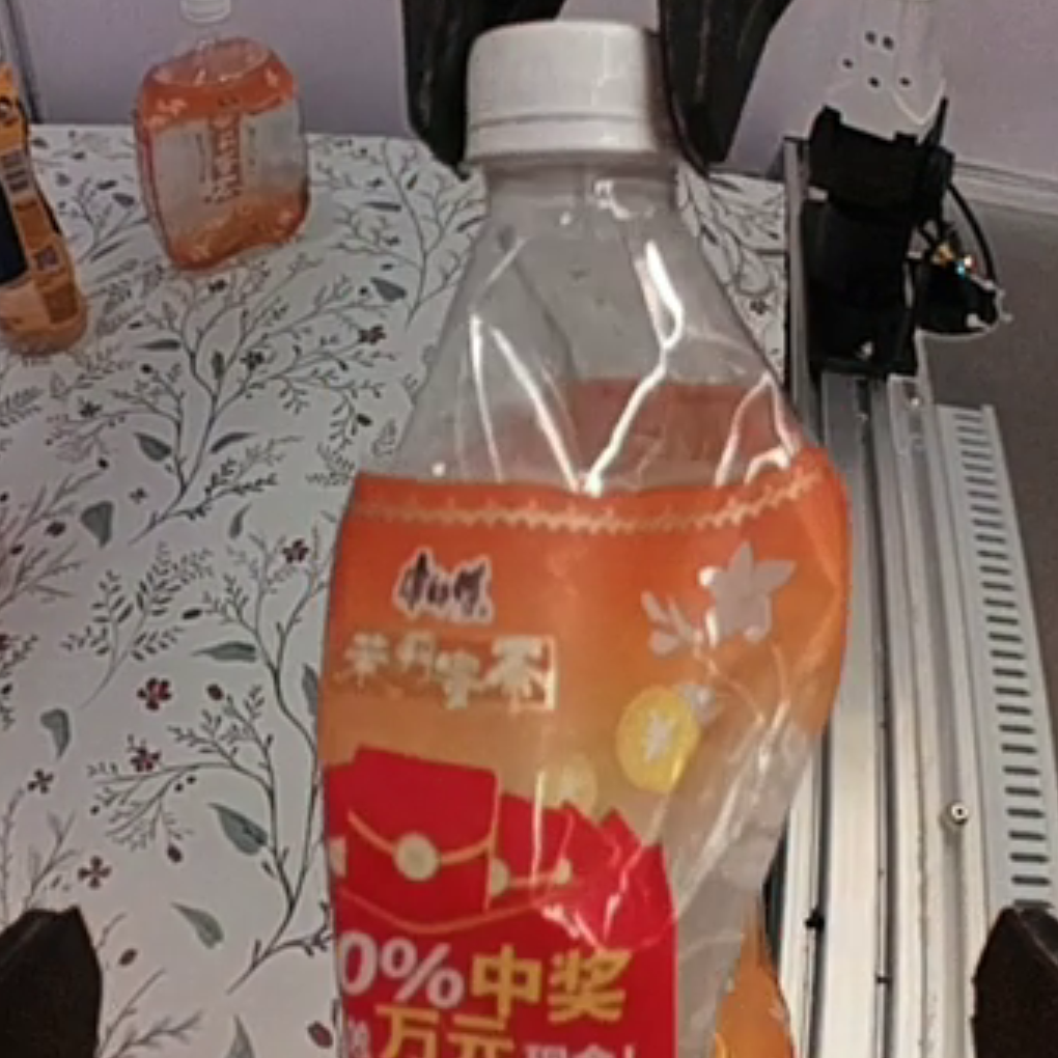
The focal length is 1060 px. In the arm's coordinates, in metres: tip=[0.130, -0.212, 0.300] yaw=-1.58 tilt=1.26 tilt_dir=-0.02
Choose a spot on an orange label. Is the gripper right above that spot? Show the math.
Orange label: pixel (558, 686)
Spot straight below the gripper: (535, 983)
Gap right in the picture ~ 0.002 m
Gap up in the picture ~ 0.021 m
Picture right, in the arm's axes = (cos(yaw), sin(yaw)) = (cos(-1.58), sin(-1.58)) = (-0.009, -1.000)
Picture up, in the arm's axes = (-sin(yaw), cos(yaw)) = (1.000, -0.009)
Move = gap right * picture right + gap up * picture up = 0.002 * (-0.009, -1.000) + 0.021 * (1.000, -0.009) = (0.021, -0.002) m
Goal = tip + move = (0.130, -0.212) + (0.021, -0.002) = (0.151, -0.214) m
Length of the move = sqrt(0.021**2 + (-0.002)**2) = 0.021 m
Lined up (within 0.02 m)? 0.021 >= 0.02, so no
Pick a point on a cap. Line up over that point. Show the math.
Cap: pixel (558, 85)
Spot straight below the gripper: (535, 983)
Gap right in the picture ~ 0.001 m
Gap up in the picture ~ 0.086 m
Picture right, in the arm's axes = (cos(yaw), sin(yaw)) = (cos(-1.58), sin(-1.58)) = (-0.009, -1.000)
Picture up, in the arm's axes = (-sin(yaw), cos(yaw)) = (1.000, -0.009)
Move = gap right * picture right + gap up * picture up = 0.001 * (-0.009, -1.000) + 0.086 * (1.000, -0.009) = (0.086, -0.002) m
Goal = tip + move = (0.130, -0.212) + (0.086, -0.002) = (0.216, -0.214) m
Length of the move = sqrt(0.086**2 + (-0.002)**2) = 0.086 m
Already lined up (within 0.02 m)? 0.086 >= 0.02, so no
